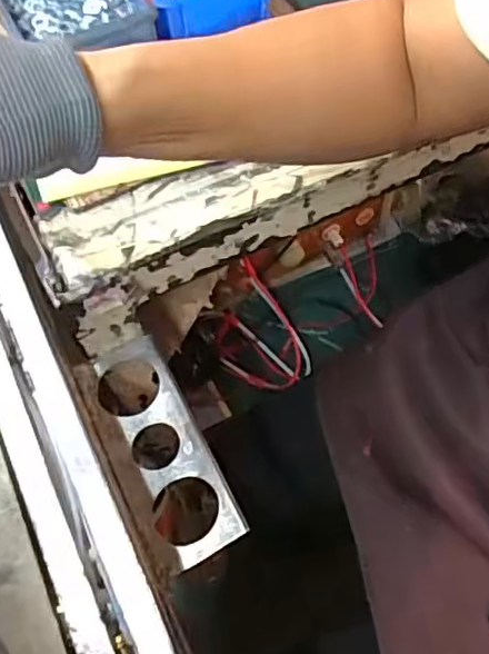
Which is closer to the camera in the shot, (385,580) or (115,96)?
(115,96)

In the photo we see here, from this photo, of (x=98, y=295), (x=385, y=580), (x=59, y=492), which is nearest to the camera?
(x=59, y=492)

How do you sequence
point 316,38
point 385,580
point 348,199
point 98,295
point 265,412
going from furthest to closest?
point 265,412 > point 385,580 > point 348,199 > point 98,295 > point 316,38

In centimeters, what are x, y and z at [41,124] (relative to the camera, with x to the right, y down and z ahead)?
(-7.2, -7.4, 24.5)

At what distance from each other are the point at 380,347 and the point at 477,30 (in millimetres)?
316

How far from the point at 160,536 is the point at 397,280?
1.916 feet

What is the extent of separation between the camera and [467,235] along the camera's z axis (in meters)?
0.84

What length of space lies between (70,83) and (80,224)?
17.9 cm

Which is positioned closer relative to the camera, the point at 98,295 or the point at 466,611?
the point at 98,295

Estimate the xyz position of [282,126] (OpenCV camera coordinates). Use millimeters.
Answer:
(21, -104, 332)

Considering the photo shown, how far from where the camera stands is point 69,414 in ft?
1.33

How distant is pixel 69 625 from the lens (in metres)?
0.33

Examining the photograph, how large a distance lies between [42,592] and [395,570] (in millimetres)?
277

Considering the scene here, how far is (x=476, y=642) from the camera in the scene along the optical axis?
454mm

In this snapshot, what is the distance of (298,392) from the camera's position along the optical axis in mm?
690

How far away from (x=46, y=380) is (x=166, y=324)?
0.16 meters

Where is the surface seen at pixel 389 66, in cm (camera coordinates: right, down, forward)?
(7.7, -13.9, 33.4)

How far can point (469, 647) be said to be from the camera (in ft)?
1.50

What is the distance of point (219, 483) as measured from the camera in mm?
406

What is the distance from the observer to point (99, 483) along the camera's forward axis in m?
0.39

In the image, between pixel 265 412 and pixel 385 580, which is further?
pixel 265 412

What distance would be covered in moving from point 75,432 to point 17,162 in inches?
7.73

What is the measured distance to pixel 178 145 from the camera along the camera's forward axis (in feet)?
1.01
